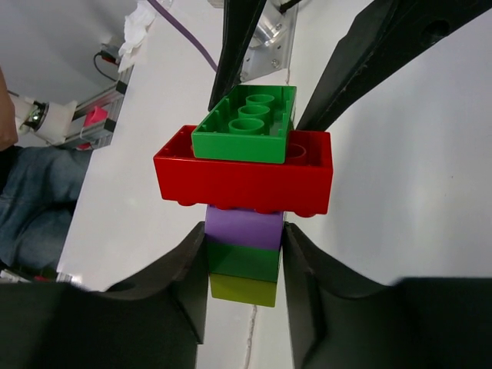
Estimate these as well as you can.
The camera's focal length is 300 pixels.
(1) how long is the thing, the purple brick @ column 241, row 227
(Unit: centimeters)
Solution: Measured end to end, the purple brick @ column 241, row 227 is approximately 3.0 centimeters.
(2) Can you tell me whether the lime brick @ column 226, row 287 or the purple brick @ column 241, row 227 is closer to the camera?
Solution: Weighing the lime brick @ column 226, row 287 against the purple brick @ column 241, row 227 for camera distance, the nearer is the purple brick.
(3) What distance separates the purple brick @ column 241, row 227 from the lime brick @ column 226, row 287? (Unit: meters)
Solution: Taking depth into account, the purple brick @ column 241, row 227 and the lime brick @ column 226, row 287 are 0.039 meters apart.
